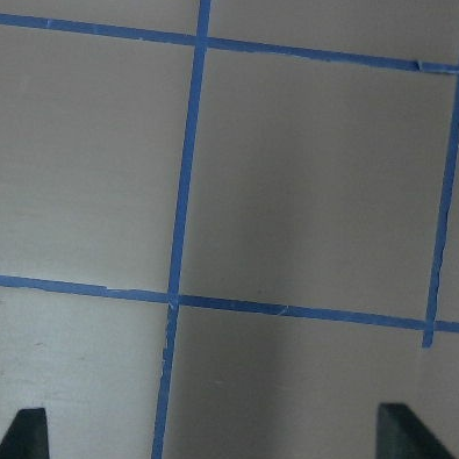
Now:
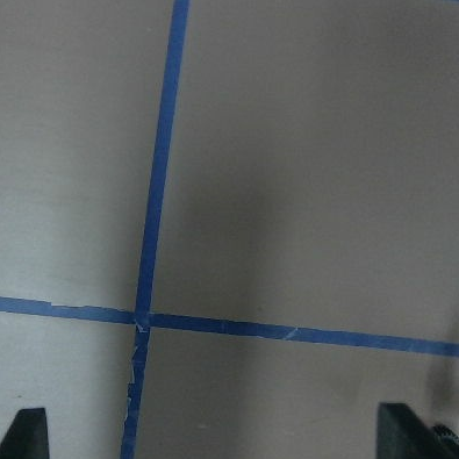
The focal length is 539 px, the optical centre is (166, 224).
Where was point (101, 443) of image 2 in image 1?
[142, 395]
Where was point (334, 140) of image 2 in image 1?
[309, 166]
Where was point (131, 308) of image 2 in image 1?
[165, 291]
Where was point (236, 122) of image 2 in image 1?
[238, 155]
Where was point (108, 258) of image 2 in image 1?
[148, 253]
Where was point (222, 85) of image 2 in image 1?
[228, 129]
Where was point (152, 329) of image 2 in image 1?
[180, 307]
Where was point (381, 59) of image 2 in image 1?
[340, 110]
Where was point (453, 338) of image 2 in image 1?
[406, 314]
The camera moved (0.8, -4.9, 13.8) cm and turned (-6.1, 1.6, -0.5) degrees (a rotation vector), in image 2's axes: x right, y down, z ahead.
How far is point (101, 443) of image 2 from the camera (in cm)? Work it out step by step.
Match in image 1: (142, 395)
Lens distortion: small
With the camera's turn undone = (142, 395) rotated by (6.1, -1.6, 0.5) degrees = (127, 334)
Shift in y = 334 - 443 = -109 px
Pixels from centre = 334 - 224 = 110 px
Depth = (focal length * move down - pixels from centre * move ahead) / shift = (539 * (-4.9) - 110 * 13.8) / (-109) = (-2641.1 - 1518) / (-109) = -4159.1 / (-109) = 38.2 cm
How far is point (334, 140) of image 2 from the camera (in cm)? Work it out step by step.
Match in image 1: (309, 166)
Lens distortion: small
With the camera's turn undone = (309, 166) rotated by (6.1, -1.6, 0.5) degrees = (296, 109)
Shift in x = 296 - 334 = -38 px
Pixels from centre = 296 - 166 = 130 px
Depth = (focal length * move right - pixels from centre * move ahead) / shift = (539 * 0.8 - 130 * 13.8) / (-38) = (431.2 - 1794) / (-38) = -1362.8 / (-38) = 35.9 cm
